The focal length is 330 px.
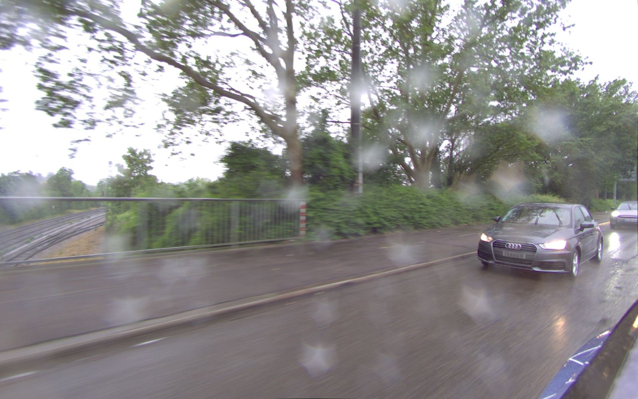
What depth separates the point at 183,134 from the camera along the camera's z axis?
649 inches

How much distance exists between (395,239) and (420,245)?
47.0 inches

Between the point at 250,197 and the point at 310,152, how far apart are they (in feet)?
9.04

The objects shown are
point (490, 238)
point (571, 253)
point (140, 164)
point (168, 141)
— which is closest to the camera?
point (571, 253)

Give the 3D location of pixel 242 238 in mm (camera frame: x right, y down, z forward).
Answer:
(-1927, 1091, 8754)

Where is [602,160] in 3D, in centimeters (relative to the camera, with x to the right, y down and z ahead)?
(2666, -313, 3055)

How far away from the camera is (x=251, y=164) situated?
37.1 ft

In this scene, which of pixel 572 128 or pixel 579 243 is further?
pixel 572 128

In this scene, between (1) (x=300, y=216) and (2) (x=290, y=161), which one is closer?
(1) (x=300, y=216)

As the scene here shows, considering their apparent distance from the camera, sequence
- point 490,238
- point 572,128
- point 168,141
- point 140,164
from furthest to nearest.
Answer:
point 140,164
point 572,128
point 168,141
point 490,238

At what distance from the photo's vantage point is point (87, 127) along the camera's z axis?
11.6 m

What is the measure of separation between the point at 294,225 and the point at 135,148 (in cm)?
5092

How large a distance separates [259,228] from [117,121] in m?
8.63

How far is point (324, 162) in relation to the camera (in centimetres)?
1101

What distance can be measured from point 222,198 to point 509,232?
244 inches

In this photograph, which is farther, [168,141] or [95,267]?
[95,267]

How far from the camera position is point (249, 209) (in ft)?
28.4

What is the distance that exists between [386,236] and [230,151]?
5.93 m

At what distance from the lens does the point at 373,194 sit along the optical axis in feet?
40.9

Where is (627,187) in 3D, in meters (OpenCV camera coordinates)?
(56.29, -1.41, 59.42)

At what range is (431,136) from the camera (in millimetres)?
22072

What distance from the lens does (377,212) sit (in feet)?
38.1

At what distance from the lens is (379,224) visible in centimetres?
1143
